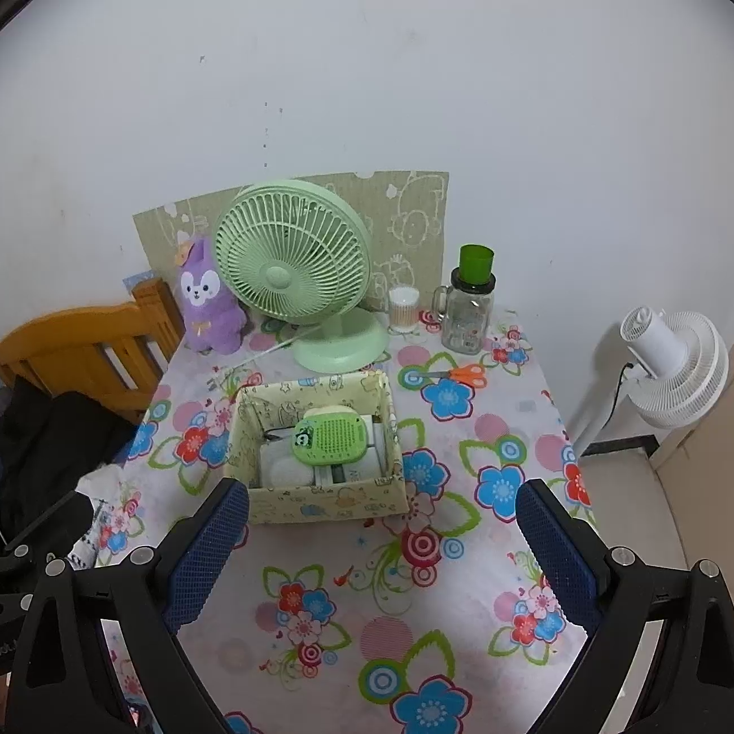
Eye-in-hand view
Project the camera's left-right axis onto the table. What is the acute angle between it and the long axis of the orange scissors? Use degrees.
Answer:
3
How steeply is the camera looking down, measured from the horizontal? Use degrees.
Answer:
44
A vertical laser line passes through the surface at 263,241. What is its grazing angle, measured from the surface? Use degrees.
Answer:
2
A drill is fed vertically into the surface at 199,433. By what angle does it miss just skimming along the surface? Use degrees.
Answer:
90
